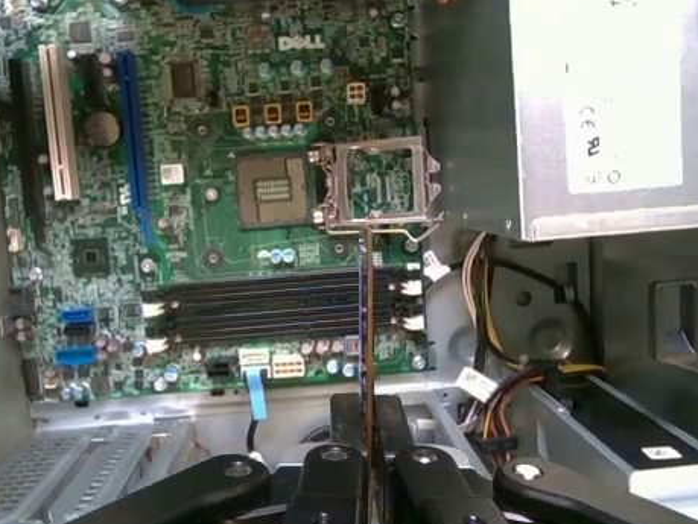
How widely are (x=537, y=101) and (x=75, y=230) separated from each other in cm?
26.7

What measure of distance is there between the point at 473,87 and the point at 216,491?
213 mm

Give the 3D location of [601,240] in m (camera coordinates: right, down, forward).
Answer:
(0.155, -0.013, 0.375)

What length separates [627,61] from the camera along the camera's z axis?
0.217 meters

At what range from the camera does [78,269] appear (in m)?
0.350

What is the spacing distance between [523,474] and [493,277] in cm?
26.6

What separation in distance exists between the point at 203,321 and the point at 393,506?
25.8 centimetres

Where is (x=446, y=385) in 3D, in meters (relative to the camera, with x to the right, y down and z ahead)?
(0.061, 0.078, 0.383)

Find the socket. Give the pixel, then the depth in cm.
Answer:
(368, 183), 35.7 cm

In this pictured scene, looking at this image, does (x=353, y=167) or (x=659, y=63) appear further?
(x=353, y=167)

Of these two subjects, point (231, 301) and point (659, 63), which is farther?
point (231, 301)

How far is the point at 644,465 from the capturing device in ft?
0.788

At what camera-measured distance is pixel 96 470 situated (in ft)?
1.005

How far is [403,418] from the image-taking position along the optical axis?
151 millimetres

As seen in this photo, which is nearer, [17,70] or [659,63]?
[659,63]

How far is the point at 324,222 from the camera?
0.355 meters

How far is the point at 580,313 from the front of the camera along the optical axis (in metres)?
0.385

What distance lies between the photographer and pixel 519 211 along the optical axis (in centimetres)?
22.2
